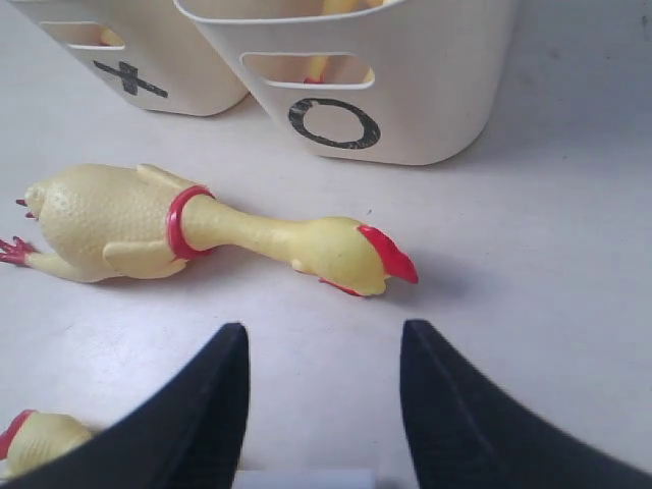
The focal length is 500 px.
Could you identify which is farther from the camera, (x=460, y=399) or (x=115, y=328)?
(x=115, y=328)

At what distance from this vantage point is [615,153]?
11.94 inches

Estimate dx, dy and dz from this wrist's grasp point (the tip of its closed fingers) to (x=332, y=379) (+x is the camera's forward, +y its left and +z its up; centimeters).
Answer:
(18.1, -0.6, -6.2)

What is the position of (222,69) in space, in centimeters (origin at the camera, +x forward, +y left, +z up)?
(40.2, 8.1, 12.2)

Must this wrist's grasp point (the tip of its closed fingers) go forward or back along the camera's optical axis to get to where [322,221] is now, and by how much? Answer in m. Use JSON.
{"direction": "forward", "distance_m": 0.173}

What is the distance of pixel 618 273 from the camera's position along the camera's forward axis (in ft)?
0.89

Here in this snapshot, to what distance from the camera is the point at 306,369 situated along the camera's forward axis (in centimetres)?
31.0

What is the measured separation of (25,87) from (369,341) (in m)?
0.52

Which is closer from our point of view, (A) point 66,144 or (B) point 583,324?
(B) point 583,324

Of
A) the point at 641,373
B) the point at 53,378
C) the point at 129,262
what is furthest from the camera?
the point at 53,378

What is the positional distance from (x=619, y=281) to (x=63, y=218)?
0.35m

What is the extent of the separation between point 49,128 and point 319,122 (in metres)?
0.35

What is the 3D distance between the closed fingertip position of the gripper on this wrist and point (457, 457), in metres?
0.05

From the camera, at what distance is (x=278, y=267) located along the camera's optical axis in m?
0.35

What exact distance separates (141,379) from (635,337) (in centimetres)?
30.2

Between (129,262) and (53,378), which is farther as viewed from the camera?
(53,378)

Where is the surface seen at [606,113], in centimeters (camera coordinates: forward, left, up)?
(31.7, -17.7, 6.9)

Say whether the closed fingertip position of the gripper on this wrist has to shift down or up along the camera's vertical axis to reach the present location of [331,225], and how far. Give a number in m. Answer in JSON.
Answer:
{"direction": "up", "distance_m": 0.031}

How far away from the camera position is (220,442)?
9.2 cm

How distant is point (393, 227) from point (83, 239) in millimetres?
212

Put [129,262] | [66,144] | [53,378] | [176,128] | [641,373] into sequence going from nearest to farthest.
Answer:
[641,373] < [129,262] < [53,378] < [176,128] < [66,144]

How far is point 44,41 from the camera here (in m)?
0.62

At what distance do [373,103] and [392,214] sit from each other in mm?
85

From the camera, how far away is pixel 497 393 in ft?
0.28

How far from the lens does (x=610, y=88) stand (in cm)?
32.4

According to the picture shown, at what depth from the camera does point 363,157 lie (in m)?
0.35

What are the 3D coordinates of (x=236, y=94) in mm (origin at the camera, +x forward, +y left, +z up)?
(429, 74, 110)
